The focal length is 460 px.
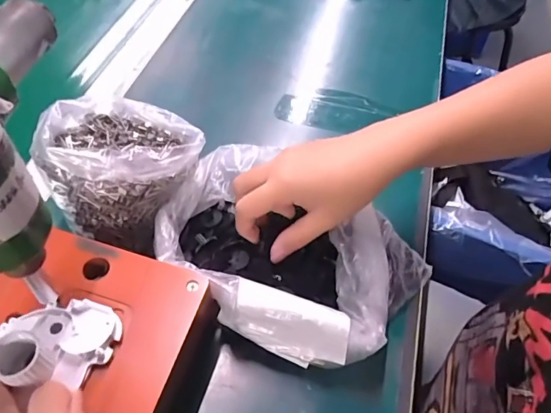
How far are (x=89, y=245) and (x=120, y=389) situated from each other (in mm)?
106

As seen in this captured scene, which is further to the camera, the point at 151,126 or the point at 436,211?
the point at 436,211

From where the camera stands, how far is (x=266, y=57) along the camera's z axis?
55.5cm

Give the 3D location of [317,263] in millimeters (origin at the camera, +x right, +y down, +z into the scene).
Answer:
(34, 45, 367)

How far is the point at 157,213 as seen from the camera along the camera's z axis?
35.4 cm

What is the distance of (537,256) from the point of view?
0.591m

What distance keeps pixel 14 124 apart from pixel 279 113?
41.8 cm

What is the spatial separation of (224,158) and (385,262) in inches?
6.18

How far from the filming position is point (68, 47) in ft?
2.177

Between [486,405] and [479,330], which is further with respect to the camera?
[479,330]

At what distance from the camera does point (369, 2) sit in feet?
2.204

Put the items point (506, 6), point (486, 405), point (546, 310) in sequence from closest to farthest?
1. point (546, 310)
2. point (486, 405)
3. point (506, 6)

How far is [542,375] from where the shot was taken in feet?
0.810

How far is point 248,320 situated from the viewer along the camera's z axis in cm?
31.6

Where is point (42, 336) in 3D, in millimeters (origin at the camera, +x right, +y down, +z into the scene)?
(-141, 78, 273)

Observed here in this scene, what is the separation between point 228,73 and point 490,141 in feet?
0.975

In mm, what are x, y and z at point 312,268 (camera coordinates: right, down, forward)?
(30, 49, 365)

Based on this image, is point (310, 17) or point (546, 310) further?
point (310, 17)

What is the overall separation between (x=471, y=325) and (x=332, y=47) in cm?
38.4

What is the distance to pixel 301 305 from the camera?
313mm

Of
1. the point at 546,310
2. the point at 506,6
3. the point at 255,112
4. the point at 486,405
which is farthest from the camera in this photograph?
the point at 506,6

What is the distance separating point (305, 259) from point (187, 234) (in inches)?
3.83

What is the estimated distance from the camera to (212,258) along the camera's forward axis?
1.191 ft
